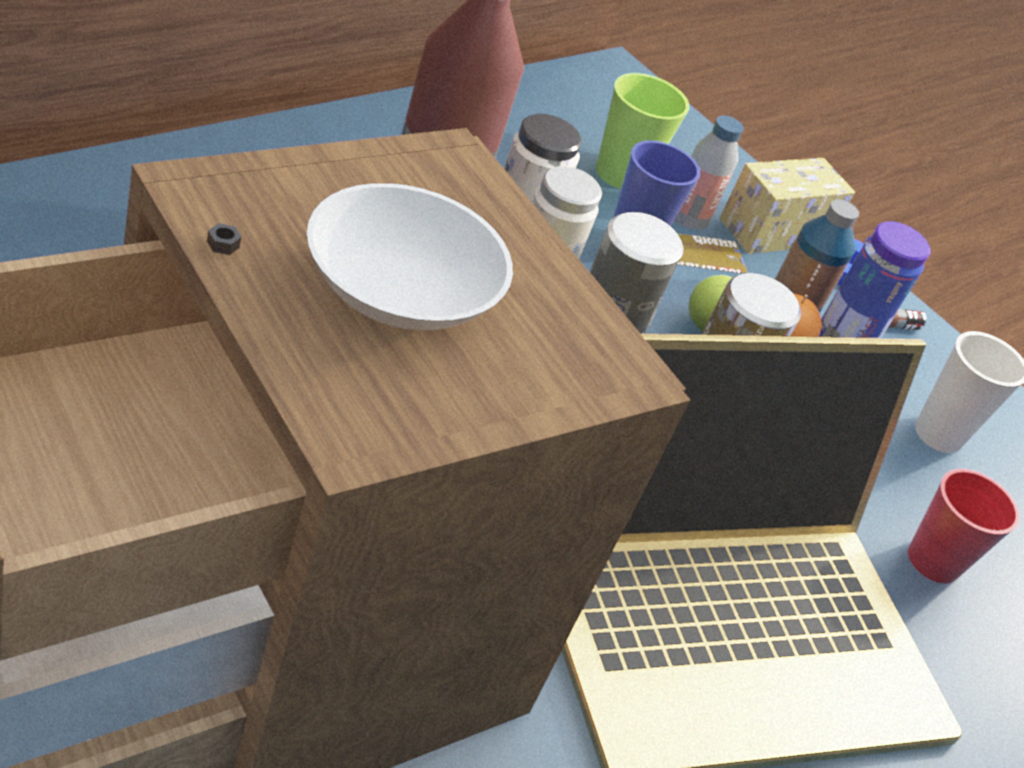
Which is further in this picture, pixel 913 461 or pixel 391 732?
pixel 913 461

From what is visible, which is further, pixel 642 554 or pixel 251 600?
pixel 642 554

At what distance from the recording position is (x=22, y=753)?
73.1 cm

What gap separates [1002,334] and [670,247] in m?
2.063

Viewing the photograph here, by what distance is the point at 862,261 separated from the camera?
4.416ft

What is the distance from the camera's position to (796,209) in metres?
1.479

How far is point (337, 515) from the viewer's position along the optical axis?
0.671 meters

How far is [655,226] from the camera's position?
129.1 cm

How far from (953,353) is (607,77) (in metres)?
0.611

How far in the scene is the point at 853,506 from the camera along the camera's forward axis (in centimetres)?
119.2

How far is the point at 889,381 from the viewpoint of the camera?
1131 millimetres

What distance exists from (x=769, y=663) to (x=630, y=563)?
0.134 metres

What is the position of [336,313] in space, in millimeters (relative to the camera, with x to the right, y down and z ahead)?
(-96, -39, 749)

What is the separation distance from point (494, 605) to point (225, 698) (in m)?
0.210

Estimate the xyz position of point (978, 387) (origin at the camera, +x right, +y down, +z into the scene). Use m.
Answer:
(0.436, 0.003, 1.277)

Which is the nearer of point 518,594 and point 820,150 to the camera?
point 518,594

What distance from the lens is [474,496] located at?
2.389 ft
